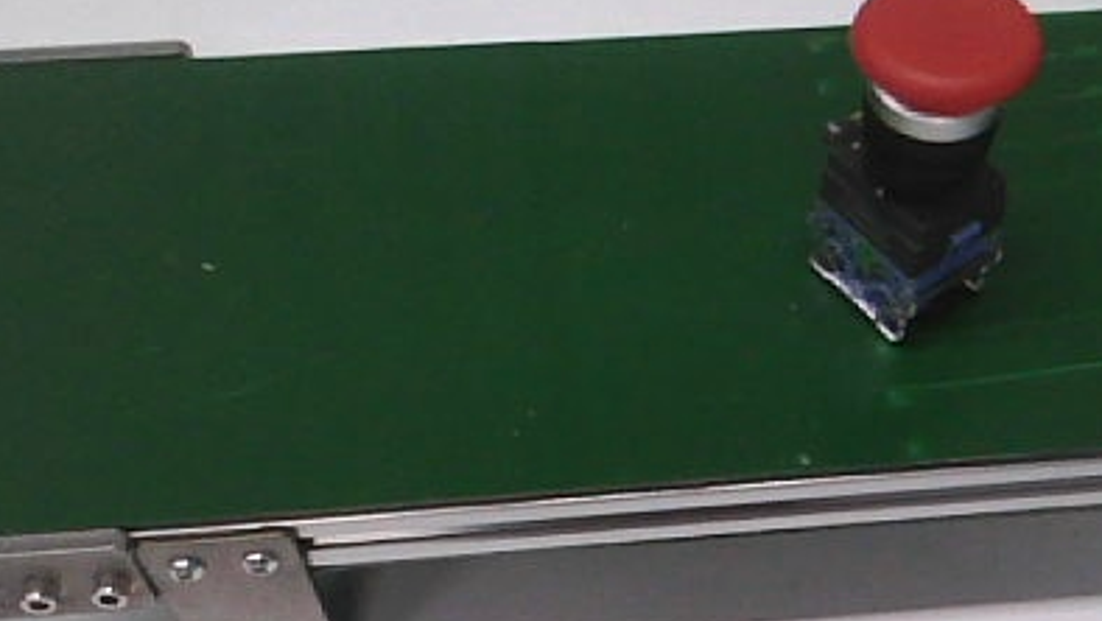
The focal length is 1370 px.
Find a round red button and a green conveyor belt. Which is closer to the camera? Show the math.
Round red button: pixel (946, 43), depth ≈ 27.0 cm
Green conveyor belt: pixel (163, 295), depth ≈ 33.1 cm
Comparison: 27.0 < 33.1
Closer: round red button
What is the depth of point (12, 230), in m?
0.342
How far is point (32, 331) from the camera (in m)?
0.325
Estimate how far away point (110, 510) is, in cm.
29.7
